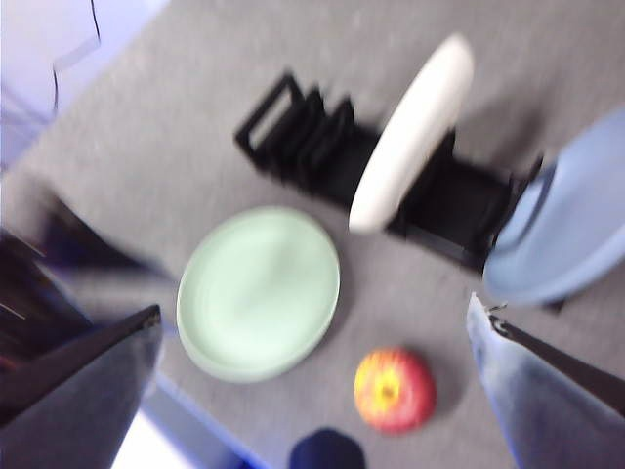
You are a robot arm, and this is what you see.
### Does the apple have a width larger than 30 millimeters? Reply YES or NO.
YES

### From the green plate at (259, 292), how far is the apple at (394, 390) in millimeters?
207

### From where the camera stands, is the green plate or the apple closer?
apple

